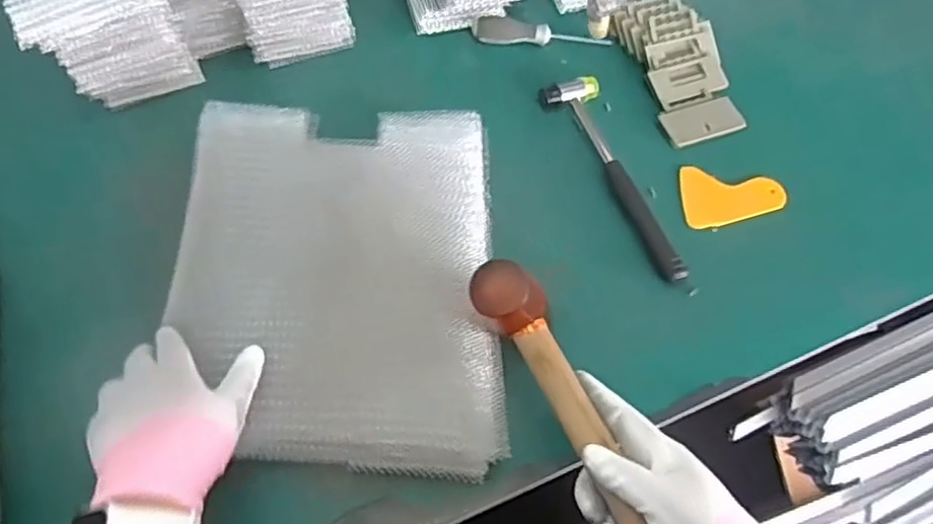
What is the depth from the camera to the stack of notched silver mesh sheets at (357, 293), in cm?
55.7
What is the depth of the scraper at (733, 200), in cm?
63.0
